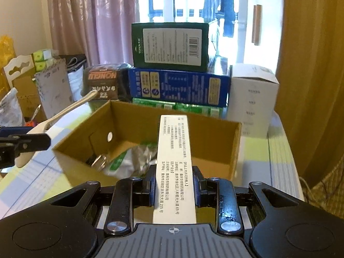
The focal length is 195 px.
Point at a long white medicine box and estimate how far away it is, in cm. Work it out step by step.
Position in the image: (174, 165)
Edges: (156, 169), (192, 169)
Size in the image = 192 - 156 = 36 px
Real size ≈ 2.3 cm
Distance from the camera = focal length × real size / size in the image = 195 × 2.3 / 36 = 12.5 cm
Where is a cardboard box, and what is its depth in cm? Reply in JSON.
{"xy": [210, 141], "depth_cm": 44.6}
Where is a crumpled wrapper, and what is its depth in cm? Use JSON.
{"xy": [127, 159], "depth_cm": 40.1}
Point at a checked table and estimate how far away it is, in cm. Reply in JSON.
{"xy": [278, 147], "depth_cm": 51.5}
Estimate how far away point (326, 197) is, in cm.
64.9
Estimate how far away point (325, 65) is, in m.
0.530
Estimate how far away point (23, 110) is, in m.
1.085
